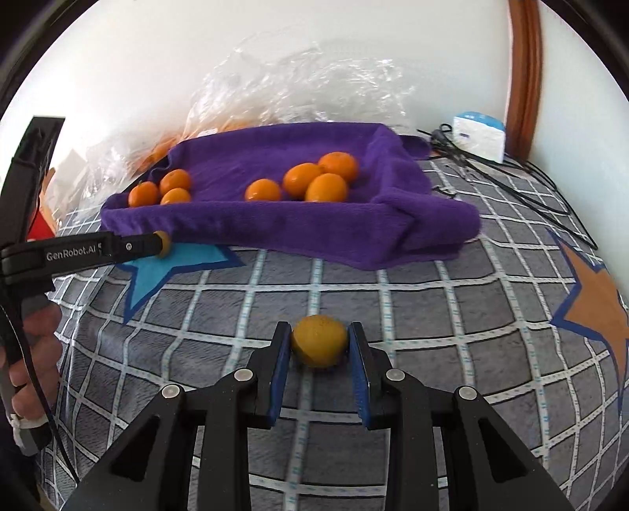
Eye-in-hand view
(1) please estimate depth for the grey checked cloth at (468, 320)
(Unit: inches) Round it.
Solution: Somewhere near 5 inches.
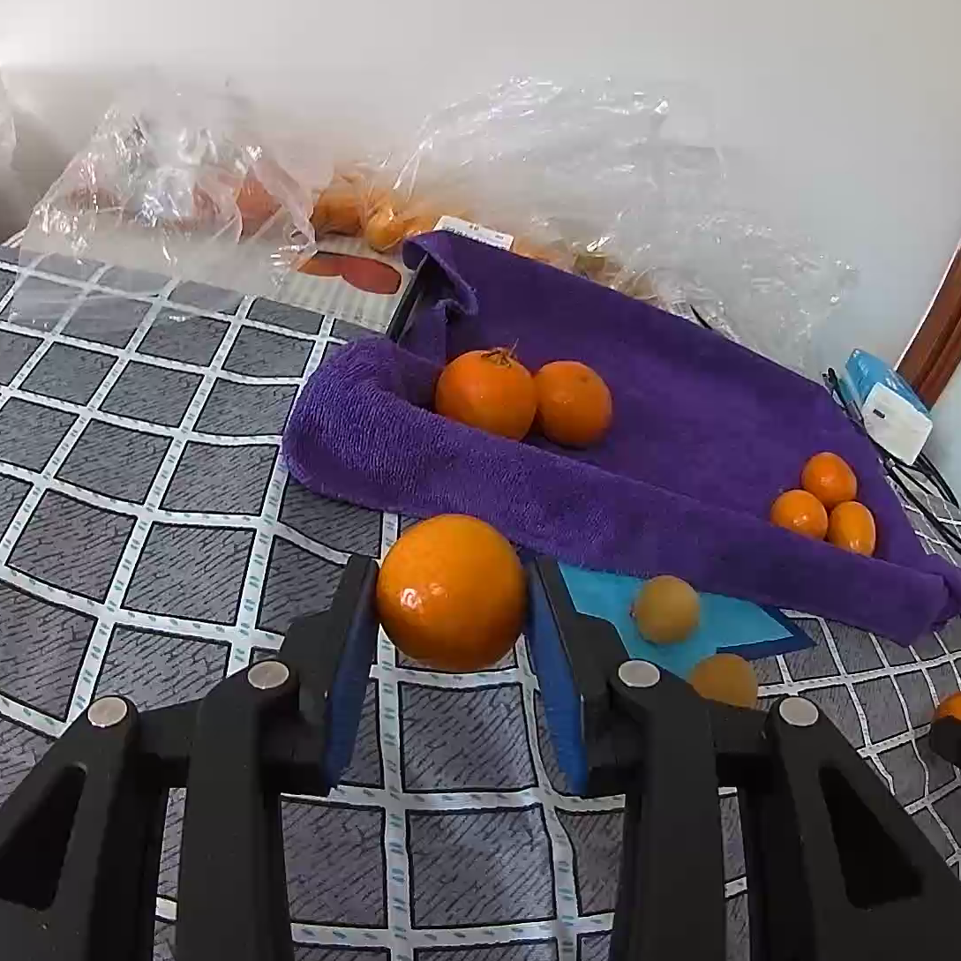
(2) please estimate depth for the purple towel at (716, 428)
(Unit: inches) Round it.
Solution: Somewhere near 12 inches.
